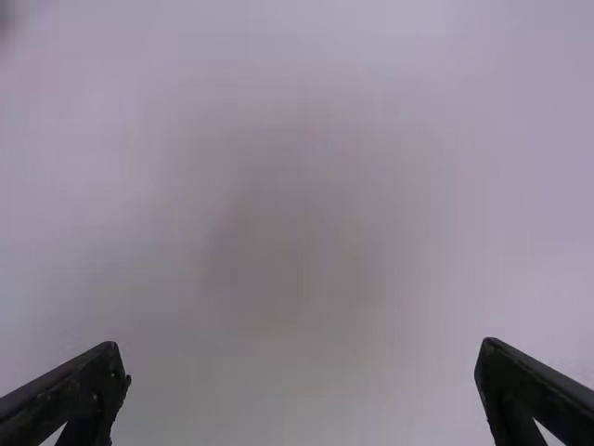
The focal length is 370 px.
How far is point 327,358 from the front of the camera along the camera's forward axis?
150 millimetres

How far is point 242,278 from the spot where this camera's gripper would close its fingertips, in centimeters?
4.7

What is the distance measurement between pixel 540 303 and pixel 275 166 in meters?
0.15

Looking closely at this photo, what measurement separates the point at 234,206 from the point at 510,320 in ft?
0.46

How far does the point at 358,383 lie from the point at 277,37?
5.47 inches

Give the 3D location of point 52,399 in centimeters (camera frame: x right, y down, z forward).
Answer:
(-4.7, 3.3, 6.9)

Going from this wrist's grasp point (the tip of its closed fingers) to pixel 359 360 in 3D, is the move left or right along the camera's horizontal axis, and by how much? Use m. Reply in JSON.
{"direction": "right", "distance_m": 0.025}

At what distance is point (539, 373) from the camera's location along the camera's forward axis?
71 mm

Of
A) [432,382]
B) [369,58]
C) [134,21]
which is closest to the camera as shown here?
[134,21]

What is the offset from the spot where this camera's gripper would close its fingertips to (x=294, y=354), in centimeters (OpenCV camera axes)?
(-0.2, 1.6, 5.1)

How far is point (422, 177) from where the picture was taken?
0.14 meters

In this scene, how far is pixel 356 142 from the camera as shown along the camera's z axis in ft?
0.44

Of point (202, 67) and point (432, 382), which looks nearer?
point (202, 67)

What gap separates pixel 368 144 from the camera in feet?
0.44

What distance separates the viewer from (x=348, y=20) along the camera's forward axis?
124mm

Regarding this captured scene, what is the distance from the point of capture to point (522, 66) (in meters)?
0.14

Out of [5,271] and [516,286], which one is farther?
[516,286]

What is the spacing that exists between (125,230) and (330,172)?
2.89 inches

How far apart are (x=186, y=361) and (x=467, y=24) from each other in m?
0.16

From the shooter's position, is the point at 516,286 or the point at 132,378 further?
the point at 516,286

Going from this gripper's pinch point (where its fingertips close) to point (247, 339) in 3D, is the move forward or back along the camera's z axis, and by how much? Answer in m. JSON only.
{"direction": "forward", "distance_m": 0.044}

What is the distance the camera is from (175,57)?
4.45 inches

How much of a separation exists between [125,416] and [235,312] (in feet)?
0.18

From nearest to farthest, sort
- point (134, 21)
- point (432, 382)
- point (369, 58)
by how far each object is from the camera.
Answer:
point (134, 21)
point (369, 58)
point (432, 382)

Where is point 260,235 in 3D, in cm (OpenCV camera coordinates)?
(-1.4, 0.3, 13.2)

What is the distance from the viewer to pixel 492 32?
5.46 inches

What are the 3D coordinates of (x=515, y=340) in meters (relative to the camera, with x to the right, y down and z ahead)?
(0.106, 0.055, 0.175)
